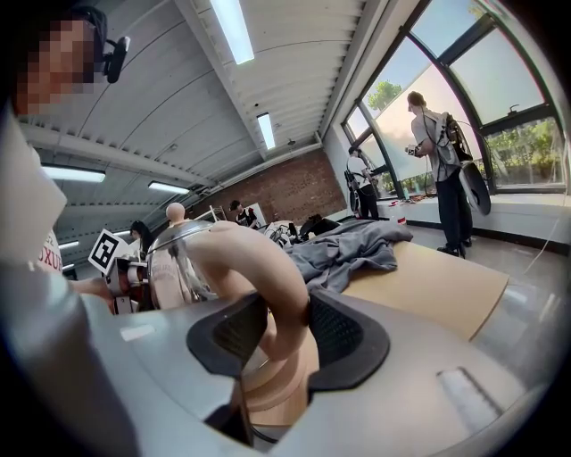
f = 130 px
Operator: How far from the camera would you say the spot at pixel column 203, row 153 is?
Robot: approx. 2492 millimetres
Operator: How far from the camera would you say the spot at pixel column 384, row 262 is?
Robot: approx. 252 millimetres
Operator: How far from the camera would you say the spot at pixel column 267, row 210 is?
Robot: approx. 4083 millimetres
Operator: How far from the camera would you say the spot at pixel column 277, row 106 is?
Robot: approx. 2046 millimetres
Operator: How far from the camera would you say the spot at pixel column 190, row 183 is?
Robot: approx. 3180 millimetres
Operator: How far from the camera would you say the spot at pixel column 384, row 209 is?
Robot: approx. 2273 millimetres
